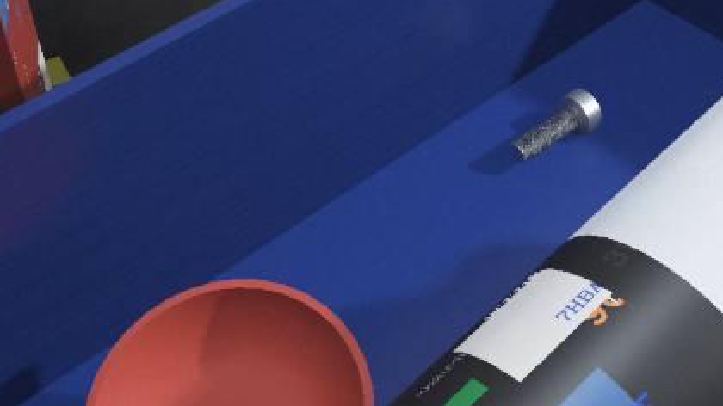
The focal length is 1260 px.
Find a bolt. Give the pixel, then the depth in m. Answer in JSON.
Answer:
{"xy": [567, 119], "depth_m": 0.534}

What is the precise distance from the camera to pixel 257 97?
1.495 feet

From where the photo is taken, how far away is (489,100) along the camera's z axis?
56.3 centimetres

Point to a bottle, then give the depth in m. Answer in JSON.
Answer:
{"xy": [644, 360], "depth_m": 0.319}

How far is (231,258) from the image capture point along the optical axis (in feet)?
1.630

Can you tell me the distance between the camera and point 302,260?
501 millimetres

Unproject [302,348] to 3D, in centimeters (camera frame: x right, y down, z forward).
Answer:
(-2.0, 4.9, 42.7)

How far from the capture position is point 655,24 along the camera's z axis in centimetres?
59.8

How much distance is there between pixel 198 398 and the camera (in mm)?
430

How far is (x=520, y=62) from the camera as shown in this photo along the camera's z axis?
0.566 metres

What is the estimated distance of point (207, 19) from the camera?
1.378 ft
